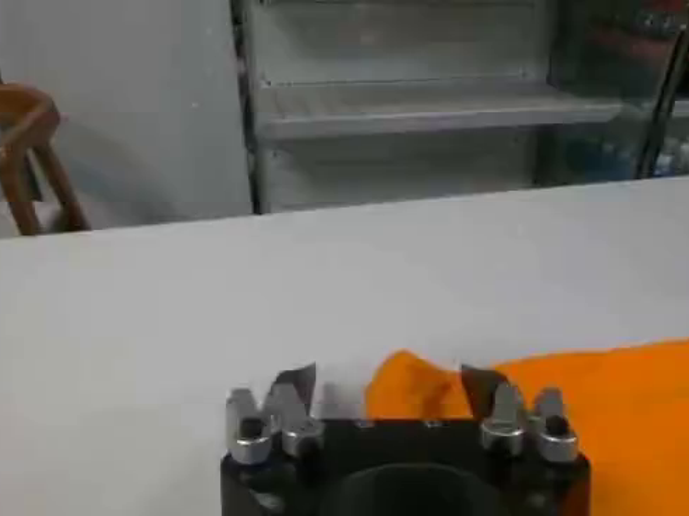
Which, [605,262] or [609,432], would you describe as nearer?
[609,432]

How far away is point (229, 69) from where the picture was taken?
1414mm

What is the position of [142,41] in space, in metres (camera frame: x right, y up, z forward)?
(-0.585, 0.628, 1.364)

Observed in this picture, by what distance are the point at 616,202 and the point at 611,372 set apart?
265mm

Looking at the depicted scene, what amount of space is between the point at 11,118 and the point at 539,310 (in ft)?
4.655

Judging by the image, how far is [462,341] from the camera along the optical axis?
0.270 meters

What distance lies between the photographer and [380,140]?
1.408 m

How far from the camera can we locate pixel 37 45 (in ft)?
4.401

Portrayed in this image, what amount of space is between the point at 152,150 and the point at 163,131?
3.04 inches

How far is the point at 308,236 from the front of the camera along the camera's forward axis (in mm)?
391

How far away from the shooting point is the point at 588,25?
123.5 centimetres

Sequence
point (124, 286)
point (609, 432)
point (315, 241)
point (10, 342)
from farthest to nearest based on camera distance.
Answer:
1. point (315, 241)
2. point (124, 286)
3. point (10, 342)
4. point (609, 432)

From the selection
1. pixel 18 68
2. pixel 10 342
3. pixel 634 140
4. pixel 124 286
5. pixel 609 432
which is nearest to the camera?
pixel 609 432

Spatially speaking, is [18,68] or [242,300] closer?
[242,300]

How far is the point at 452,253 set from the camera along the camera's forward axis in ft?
1.185

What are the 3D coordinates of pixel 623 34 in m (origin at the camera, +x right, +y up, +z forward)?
(0.697, 0.559, 1.128)

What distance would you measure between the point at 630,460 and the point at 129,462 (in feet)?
0.719

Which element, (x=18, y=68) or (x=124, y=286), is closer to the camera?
(x=124, y=286)

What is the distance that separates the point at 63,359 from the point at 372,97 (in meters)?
1.072

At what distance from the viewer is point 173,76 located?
1.419 meters

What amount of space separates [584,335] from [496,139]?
1326mm

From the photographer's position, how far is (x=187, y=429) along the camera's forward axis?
0.217 metres

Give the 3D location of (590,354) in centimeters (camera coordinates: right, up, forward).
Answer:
(13.9, -5.4, 25.5)
